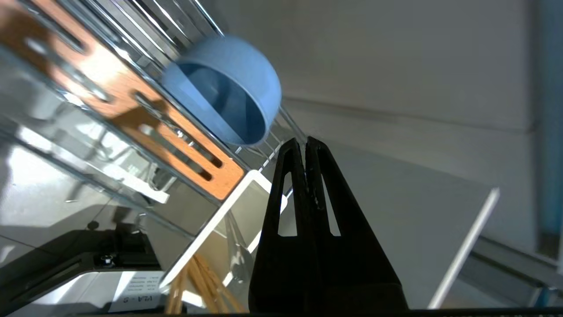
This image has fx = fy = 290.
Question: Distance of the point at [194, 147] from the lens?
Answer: 30.3 cm

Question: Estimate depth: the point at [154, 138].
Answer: 27.7 cm

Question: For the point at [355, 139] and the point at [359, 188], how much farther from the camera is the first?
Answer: 16.7 cm

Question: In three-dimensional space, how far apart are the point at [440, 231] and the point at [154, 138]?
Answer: 27.9 cm

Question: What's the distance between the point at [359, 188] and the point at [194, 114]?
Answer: 20.8 cm

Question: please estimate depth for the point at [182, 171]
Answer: 29.1 cm

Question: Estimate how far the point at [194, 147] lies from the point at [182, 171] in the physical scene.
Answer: 2.9 cm

